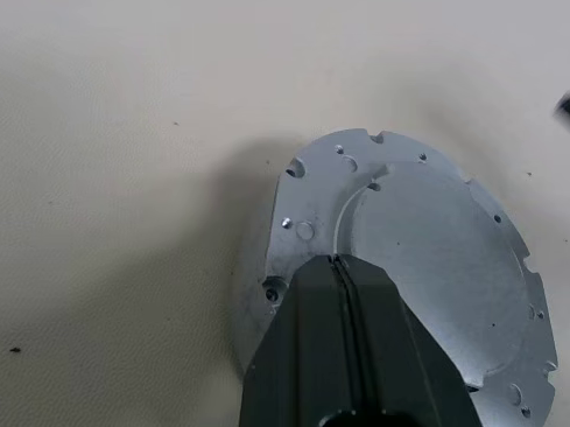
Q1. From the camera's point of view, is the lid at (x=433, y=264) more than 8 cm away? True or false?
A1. True

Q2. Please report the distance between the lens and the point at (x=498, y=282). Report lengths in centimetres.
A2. 12.2

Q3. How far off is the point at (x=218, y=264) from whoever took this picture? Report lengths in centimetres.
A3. 12.9

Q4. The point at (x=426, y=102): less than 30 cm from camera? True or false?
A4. True

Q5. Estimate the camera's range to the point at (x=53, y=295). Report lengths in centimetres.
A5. 10.4

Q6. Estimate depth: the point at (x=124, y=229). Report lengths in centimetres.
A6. 11.9

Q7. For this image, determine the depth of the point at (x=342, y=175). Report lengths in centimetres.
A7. 12.0

